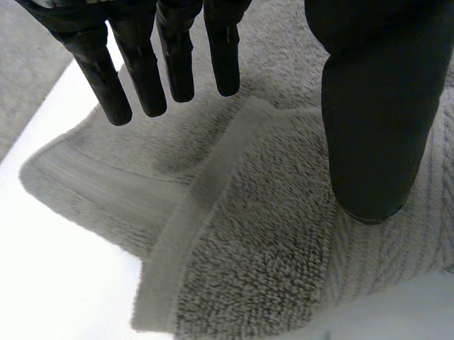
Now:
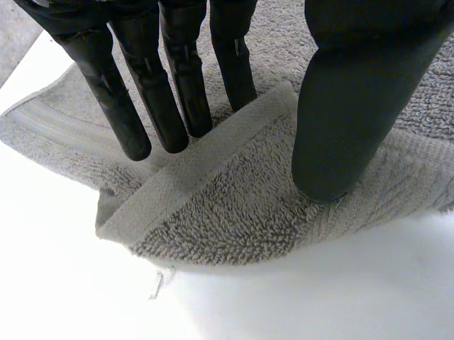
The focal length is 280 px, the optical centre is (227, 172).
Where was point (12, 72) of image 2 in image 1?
[38, 109]
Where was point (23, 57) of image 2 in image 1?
[48, 93]
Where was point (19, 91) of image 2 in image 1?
[44, 129]
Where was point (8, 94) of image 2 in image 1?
[33, 131]
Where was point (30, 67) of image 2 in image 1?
[54, 103]
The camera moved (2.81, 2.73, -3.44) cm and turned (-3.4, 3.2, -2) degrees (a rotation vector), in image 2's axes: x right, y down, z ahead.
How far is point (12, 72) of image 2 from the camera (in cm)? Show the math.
Match in image 1: (38, 109)
Lens distortion: small
Corrected for the turn = (38, 109) rotated by (3.4, -3.2, 2) degrees = (14, 81)
Parallax in y = 81 − 72 = 9 px, too small to triangulate
Depth ≈ 52.2 cm
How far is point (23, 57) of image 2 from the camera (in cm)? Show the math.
Match in image 1: (48, 93)
Lens distortion: small
Corrected for the turn = (48, 93) rotated by (3.4, -3.2, 2) degrees = (25, 64)
Parallax in y = 64 − 57 = 7 px, too small to triangulate
Depth ≈ 52.4 cm
